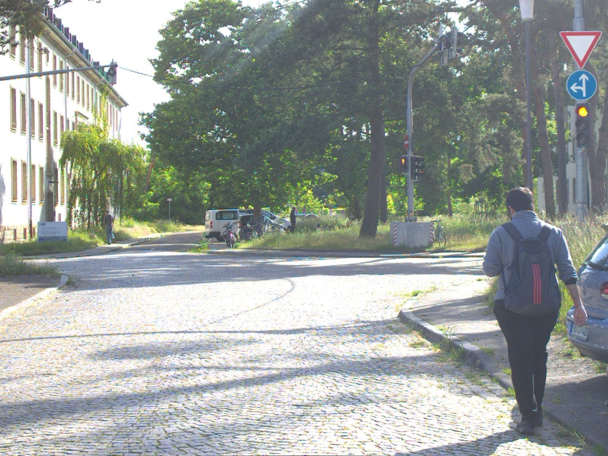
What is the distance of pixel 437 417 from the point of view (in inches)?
383

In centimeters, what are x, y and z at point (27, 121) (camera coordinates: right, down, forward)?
(-1356, -518, 6370)

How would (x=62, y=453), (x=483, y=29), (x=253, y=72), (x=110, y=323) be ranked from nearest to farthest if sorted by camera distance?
(x=62, y=453) < (x=110, y=323) < (x=483, y=29) < (x=253, y=72)

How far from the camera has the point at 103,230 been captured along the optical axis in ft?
220

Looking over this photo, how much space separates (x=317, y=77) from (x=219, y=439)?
45.6m

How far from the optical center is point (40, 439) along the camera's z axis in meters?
8.81

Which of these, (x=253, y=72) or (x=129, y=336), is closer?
(x=129, y=336)

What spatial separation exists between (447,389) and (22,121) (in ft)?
175

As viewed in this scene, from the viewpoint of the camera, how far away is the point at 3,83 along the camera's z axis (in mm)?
57877

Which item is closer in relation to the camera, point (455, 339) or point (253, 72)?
point (455, 339)

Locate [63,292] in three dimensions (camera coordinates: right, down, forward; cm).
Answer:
(-482, 129, 2607)

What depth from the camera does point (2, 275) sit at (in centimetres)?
2964

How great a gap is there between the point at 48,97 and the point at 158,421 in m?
63.0

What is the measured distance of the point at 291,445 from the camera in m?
8.48

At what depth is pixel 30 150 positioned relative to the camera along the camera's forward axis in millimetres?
64605

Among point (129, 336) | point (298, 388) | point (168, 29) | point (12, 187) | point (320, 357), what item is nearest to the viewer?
point (298, 388)

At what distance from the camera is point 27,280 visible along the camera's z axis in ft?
94.1

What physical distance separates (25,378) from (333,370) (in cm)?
292

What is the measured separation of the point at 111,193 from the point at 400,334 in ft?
206

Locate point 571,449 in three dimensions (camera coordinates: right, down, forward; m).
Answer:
(1.80, 1.48, 8.79)

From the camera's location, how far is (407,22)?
4832 centimetres

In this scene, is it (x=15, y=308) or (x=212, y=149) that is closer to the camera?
(x=15, y=308)

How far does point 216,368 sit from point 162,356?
3.84 feet
